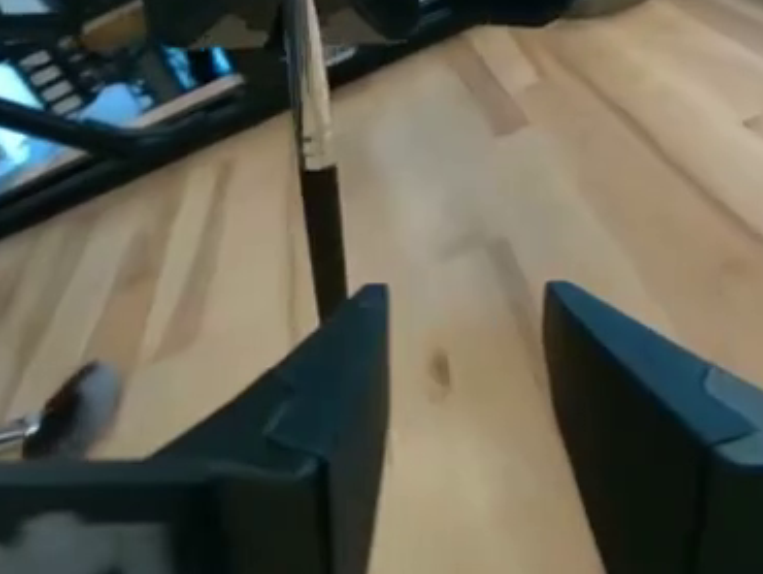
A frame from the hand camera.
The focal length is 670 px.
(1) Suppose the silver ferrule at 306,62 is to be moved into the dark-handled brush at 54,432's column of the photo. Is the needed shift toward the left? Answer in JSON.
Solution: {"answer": "yes"}
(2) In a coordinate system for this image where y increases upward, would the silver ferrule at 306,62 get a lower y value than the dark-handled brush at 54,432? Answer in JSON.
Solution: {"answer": "no"}
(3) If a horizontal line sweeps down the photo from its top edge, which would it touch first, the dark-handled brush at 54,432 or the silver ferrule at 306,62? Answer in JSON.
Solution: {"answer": "the silver ferrule"}
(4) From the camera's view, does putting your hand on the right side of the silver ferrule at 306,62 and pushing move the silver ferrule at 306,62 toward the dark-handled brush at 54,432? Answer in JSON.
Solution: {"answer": "yes"}
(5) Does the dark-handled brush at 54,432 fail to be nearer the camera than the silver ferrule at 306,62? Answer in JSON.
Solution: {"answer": "yes"}
